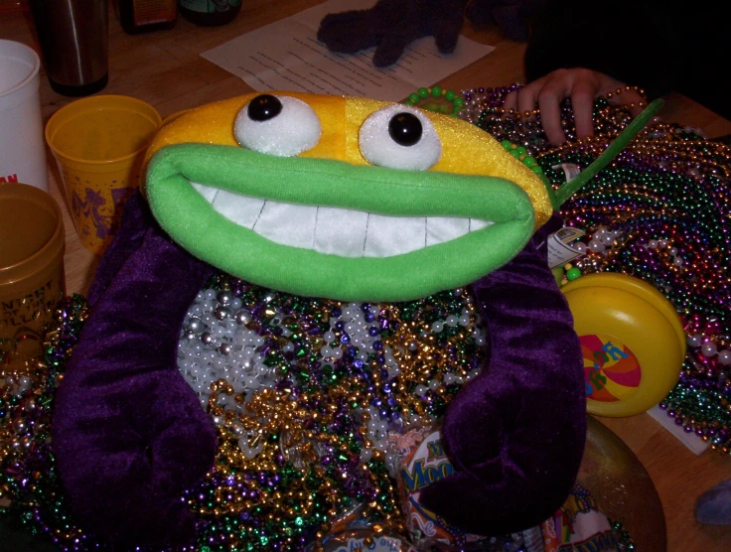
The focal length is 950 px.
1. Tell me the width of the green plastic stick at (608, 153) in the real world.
8 millimetres
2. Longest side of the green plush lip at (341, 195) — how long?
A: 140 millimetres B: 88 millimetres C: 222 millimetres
C
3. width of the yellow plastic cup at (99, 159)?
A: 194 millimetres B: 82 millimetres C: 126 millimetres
B
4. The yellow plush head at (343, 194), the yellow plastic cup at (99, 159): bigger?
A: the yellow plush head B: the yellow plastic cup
A
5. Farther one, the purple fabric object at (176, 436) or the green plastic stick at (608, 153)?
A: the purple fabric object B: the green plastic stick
B
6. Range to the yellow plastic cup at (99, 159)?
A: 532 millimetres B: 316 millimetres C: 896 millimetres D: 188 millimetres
C
